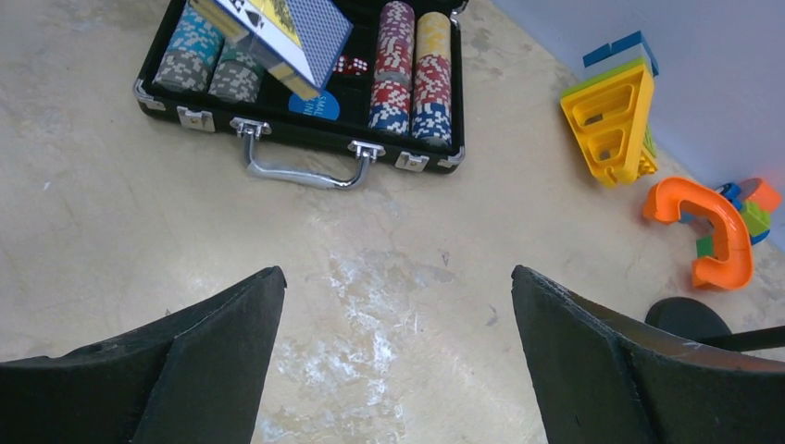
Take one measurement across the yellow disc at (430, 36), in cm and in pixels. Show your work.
Actual size ~ 3.7 cm
Edge pixels: (417, 36), (450, 36)
Size in the image = 450 - 417 = 33 px
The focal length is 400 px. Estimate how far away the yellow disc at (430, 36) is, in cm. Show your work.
Distance = focal length * actual size / size in the image = 400 * 3.7 / 33 = 44.8 cm
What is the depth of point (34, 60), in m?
0.354
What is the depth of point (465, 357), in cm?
35.0
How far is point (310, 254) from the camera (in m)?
0.351
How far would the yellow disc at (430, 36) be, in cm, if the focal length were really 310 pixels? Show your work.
Distance = focal length * actual size / size in the image = 310 * 3.7 / 33 = 34.8 cm
